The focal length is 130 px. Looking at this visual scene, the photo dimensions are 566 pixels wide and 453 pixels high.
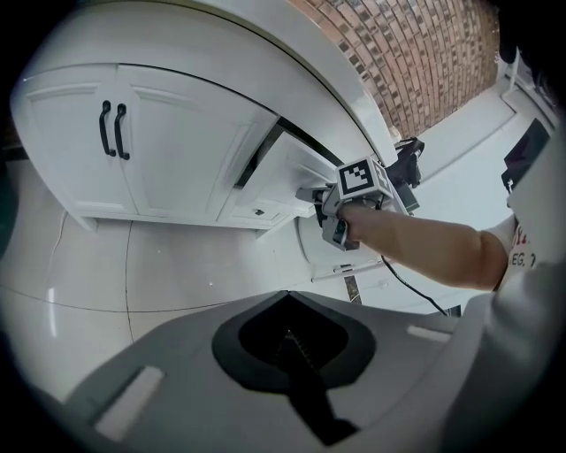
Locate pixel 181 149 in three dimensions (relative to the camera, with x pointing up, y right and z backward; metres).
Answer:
(0.164, -0.221, -0.224)

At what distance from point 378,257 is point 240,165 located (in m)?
0.830

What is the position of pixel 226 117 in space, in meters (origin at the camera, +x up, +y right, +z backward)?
(0.202, -0.107, -0.199)

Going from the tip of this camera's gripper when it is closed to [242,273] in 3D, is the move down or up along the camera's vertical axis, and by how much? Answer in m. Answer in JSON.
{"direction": "down", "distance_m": 0.213}

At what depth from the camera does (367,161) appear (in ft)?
0.601

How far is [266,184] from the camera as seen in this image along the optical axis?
310 millimetres

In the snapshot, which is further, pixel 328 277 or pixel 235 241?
pixel 328 277

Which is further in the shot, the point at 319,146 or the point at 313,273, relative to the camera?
the point at 313,273

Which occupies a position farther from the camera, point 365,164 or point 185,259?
point 185,259

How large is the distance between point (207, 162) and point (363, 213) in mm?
350

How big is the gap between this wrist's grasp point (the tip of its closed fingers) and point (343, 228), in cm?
15.5

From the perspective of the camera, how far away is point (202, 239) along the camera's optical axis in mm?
618

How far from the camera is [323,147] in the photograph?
0.314 m

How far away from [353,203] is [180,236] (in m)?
0.714

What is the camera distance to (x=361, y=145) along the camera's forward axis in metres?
0.315

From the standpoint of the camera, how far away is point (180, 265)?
507mm

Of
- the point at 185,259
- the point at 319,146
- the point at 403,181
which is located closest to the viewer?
the point at 319,146

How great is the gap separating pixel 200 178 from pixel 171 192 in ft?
0.371

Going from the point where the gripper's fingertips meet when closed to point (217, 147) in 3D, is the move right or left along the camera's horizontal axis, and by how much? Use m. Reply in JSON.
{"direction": "left", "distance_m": 0.153}

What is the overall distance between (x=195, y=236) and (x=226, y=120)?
58.2cm

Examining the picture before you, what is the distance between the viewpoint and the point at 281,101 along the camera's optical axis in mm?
193

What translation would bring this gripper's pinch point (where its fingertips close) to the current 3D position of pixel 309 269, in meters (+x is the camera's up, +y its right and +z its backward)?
(-0.299, 0.196, -0.895)

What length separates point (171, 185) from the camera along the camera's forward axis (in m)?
0.298

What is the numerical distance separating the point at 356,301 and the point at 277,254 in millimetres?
1025

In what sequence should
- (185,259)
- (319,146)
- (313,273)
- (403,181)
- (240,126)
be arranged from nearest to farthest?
(240,126), (319,146), (185,259), (403,181), (313,273)

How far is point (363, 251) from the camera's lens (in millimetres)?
711

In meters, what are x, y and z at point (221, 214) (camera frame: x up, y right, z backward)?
(0.039, -0.244, -0.491)
